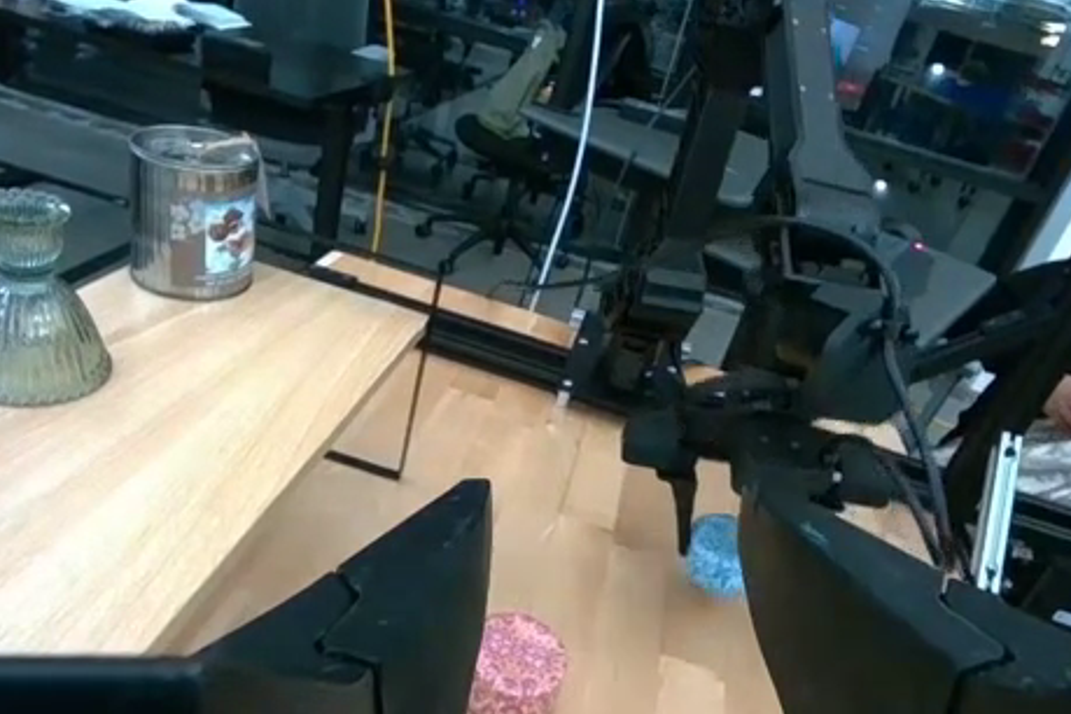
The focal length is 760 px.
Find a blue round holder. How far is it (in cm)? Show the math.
Position in the image: (715, 570)
Edges: (708, 517), (717, 596)
Apparent span = √((717 - 708)² + (596 - 517)²) = 80 px
Actual span ≈ 6.1 cm
Distance = focal length × actual span / apparent span = 760 × 6.1 / 80 = 58.0 cm
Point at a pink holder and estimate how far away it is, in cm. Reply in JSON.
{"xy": [523, 654], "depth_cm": 44.7}
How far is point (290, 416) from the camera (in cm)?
41.1
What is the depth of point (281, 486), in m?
0.36
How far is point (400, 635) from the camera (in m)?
0.06
